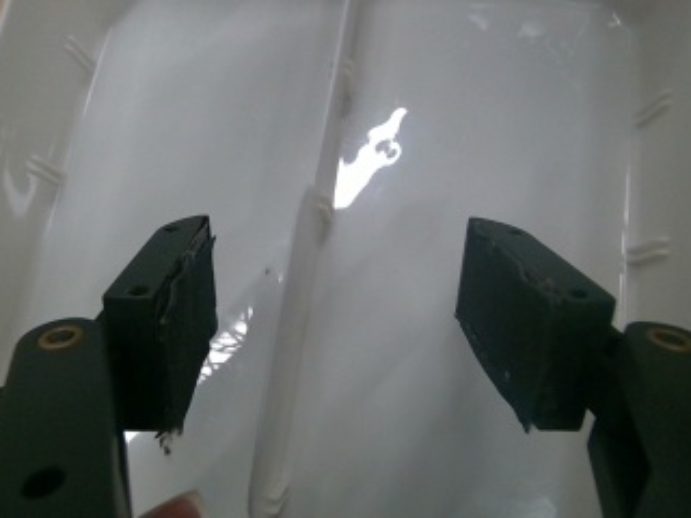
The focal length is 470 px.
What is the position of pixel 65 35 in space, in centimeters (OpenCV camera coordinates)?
(-8.2, -6.6, 13.0)

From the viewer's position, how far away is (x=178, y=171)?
13.5 cm

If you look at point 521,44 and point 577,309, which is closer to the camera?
point 577,309

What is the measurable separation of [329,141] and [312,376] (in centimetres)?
6.6

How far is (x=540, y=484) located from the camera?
11.8 cm

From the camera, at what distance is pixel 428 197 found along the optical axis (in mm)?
132

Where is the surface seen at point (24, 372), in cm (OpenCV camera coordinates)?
(-4.4, 1.6, 6.1)

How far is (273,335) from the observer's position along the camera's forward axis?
0.126 meters

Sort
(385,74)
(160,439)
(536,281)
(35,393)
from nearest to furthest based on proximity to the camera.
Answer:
(35,393) → (536,281) → (160,439) → (385,74)

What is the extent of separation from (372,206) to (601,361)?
72 millimetres

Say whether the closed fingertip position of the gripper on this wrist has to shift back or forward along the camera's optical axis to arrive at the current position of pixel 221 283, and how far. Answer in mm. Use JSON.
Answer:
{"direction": "forward", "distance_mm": 21}

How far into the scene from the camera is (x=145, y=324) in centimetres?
7.0

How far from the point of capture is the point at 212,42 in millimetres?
142

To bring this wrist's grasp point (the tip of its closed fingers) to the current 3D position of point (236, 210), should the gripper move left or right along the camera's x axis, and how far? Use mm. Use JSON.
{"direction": "left", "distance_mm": 27}

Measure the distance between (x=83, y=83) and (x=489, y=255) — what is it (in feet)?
0.428

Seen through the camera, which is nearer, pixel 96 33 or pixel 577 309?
pixel 577 309

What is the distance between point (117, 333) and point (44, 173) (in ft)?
0.278

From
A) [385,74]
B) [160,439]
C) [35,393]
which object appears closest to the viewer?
[35,393]

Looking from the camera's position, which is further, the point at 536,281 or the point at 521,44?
the point at 521,44

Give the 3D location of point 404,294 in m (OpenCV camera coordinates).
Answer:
(0.016, 0.010, 0.127)

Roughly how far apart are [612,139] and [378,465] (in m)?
0.108

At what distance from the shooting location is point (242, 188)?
0.133 meters

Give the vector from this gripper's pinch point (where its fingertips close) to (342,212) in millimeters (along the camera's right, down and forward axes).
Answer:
(3, -8, 24)

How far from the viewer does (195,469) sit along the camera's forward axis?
12.0 cm

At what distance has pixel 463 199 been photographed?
132 millimetres

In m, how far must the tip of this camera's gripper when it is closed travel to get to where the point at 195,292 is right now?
0.034
